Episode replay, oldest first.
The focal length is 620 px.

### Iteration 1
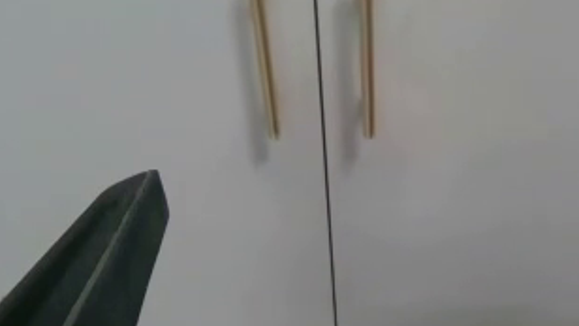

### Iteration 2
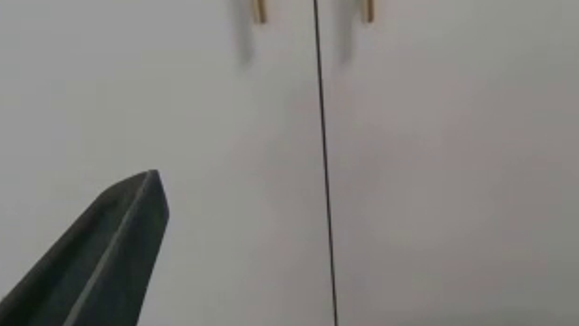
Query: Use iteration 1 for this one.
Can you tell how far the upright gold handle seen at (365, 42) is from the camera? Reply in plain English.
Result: From where the picture was taken, the upright gold handle seen at (365, 42) is about 47.6 centimeters away.
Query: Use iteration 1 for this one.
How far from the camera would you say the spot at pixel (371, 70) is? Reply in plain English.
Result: The depth of the spot at pixel (371, 70) is 49.2 centimeters.
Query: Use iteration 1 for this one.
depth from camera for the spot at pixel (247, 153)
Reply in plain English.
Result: The photo places the spot at pixel (247, 153) at a depth of 57.6 centimeters.
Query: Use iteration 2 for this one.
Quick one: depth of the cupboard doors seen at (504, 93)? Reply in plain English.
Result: The camera is separated from the cupboard doors seen at (504, 93) by 52.3 centimeters.
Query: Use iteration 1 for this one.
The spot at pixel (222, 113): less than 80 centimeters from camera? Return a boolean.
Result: True
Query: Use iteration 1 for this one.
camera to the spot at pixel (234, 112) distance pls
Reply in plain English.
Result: From the lens, the spot at pixel (234, 112) is about 55.1 centimeters away.
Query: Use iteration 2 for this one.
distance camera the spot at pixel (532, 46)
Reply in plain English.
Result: The distance between the lens and the spot at pixel (532, 46) is 49.6 centimeters.
